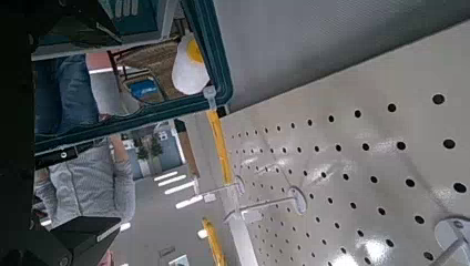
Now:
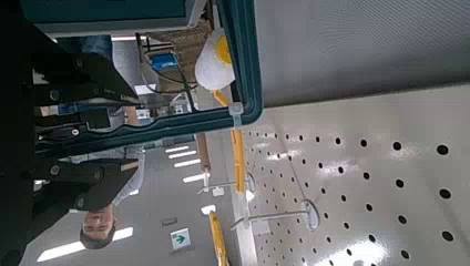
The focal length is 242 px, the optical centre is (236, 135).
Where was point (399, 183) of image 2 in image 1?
[365, 146]
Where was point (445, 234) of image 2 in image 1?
[408, 181]
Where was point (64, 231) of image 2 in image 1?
out of view
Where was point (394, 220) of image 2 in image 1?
[367, 182]
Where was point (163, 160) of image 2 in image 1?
[153, 188]
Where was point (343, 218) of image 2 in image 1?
[326, 194]
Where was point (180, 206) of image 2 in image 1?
[175, 233]
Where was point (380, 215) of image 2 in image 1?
[356, 181]
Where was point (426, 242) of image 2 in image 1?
[395, 194]
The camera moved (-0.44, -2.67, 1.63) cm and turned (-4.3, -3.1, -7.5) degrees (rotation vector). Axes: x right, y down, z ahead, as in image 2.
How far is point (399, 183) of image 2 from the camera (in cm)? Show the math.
Same point in image 1: (365, 146)
Lens distortion: small
Corrected for the turn = (365, 146) rotated by (4.3, 3.1, 7.5) degrees = (380, 146)
Parallax in y = 146 - 183 = -37 px
Pixels from centre = 146 - 135 = 11 px
Depth = (focal length * move down - pixels from centre * move ahead) / parallax = (242 * (-2.67) - 11 * 1.63) / (-37) = (-646.14 - 17.93) / (-37) = -664.07 / (-37) = 17.9 cm
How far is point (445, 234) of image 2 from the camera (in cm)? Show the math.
Same point in image 1: (408, 181)
Lens distortion: small
Corrected for the turn = (408, 181) rotated by (4.3, 3.1, 7.5) degrees = (419, 187)
Parallax in y = 187 - 234 = -47 px
Pixels from centre = 187 - 135 = 52 px
Depth = (focal length * move down - pixels from centre * move ahead) / parallax = (242 * (-2.67) - 52 * 1.63) / (-47) = (-646.14 - 84.76) / (-47) = -730.9 / (-47) = 15.6 cm
